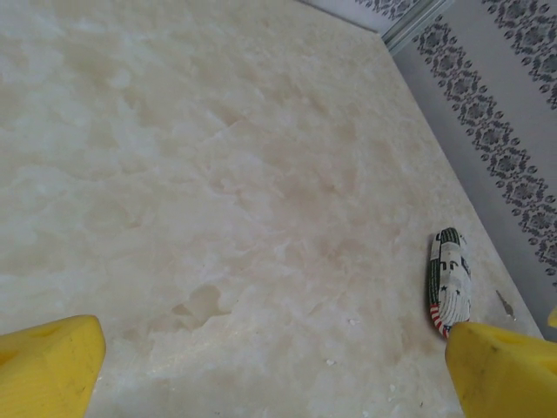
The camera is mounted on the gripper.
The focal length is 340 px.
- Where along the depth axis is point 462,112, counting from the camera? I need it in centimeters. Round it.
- Around 69 cm.
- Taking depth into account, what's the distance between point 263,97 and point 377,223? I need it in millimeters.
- Around 207 mm.
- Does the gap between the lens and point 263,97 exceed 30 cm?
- Yes.
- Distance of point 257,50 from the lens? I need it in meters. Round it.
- Around 0.43 m.
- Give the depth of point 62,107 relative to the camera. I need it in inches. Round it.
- Around 10 in.
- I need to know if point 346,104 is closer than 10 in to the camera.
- No.
